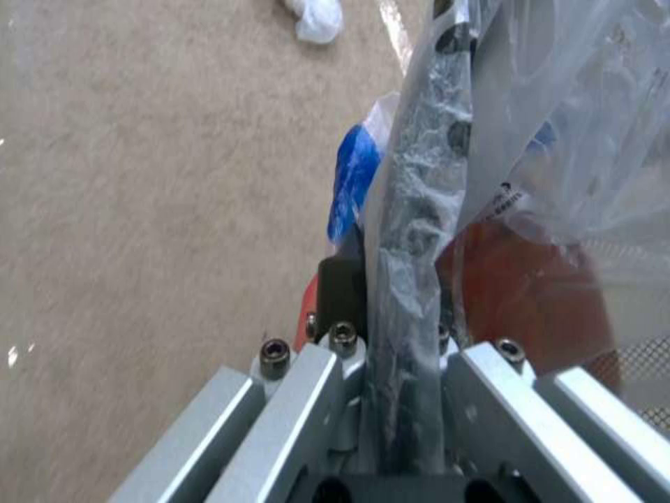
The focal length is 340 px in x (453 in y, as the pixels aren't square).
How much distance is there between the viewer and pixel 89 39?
447 mm

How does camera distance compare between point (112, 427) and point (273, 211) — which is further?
point (273, 211)

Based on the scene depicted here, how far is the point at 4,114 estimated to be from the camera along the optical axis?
0.389m

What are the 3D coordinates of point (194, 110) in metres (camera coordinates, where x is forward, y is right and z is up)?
(0.460, -0.191, 0.144)

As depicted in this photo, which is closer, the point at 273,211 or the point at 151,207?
the point at 151,207

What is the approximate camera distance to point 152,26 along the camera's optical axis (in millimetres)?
481

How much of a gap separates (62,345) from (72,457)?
3.24 inches

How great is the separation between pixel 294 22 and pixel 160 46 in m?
0.213

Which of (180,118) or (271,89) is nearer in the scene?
(180,118)

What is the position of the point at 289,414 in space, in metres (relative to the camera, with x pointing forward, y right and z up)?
(0.072, -0.010, -0.026)

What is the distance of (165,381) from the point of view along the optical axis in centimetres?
35.9

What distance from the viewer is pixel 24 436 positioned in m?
0.312

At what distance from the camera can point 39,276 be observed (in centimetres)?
35.1

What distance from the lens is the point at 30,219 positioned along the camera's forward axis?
14.35 inches

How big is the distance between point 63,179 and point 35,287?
97mm

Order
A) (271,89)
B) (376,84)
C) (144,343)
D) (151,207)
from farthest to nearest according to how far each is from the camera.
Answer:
(376,84) → (271,89) → (151,207) → (144,343)

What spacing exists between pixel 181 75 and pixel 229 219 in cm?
17.6

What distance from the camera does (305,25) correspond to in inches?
21.33

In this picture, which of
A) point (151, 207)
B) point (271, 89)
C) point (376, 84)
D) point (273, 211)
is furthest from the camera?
point (376, 84)

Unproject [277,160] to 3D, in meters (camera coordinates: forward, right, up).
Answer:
(0.479, -0.082, 0.097)

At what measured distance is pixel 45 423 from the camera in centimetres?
31.9

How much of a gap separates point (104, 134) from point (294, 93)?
25.7 cm

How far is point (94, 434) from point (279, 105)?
37.7 centimetres
